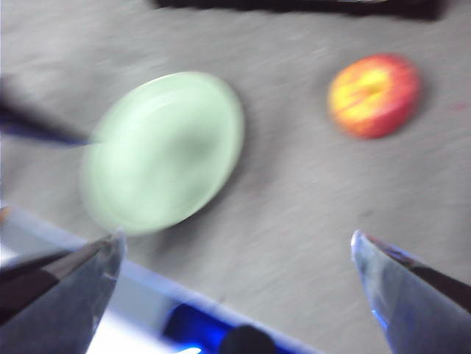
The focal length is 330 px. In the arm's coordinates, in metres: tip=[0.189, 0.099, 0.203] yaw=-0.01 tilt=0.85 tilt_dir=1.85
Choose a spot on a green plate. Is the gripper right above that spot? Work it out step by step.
Green plate: at (164, 156)
Spot straight below the gripper: (306, 292)
Error right in the image ≈ -0.164 m
Error up in the image ≈ 0.163 m
Image right, in the arm's axes = (cos(yaw), sin(yaw)) = (cos(-0.01), sin(-0.01)) = (1.000, -0.010)
Image up, in the arm's axes = (-sin(yaw), cos(yaw)) = (0.010, 1.000)
Move = error right * image right + error up * image up = -0.164 * (1.000, -0.010) + 0.163 * (0.010, 1.000) = (-0.162, 0.165) m
Goal = tip + move = (0.189, 0.099) + (-0.162, 0.165) = (0.027, 0.264) m
Distance to move = sqrt((-0.162)^2 + 0.165^2) = 0.231 m
Lined up (within 0.02 m)? 0.231 >= 0.02, so no
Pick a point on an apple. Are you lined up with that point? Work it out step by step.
Apple: at (373, 94)
Spot straight below the gripper: (306, 292)
Error right in the image ≈ 0.077 m
Error up in the image ≈ 0.153 m
Image right, in the arm's axes = (cos(yaw), sin(yaw)) = (cos(-0.01), sin(-0.01)) = (1.000, -0.010)
Image up, in the arm's axes = (-sin(yaw), cos(yaw)) = (0.010, 1.000)
Move = error right * image right + error up * image up = 0.077 * (1.000, -0.010) + 0.153 * (0.010, 1.000) = (0.079, 0.152) m
Goal = tip + move = (0.189, 0.099) + (0.079, 0.152) = (0.268, 0.251) m
Distance to move = sqrt(0.079^2 + 0.152^2) = 0.171 m
Lined up (within 0.02 m)? 0.171 >= 0.02, so no
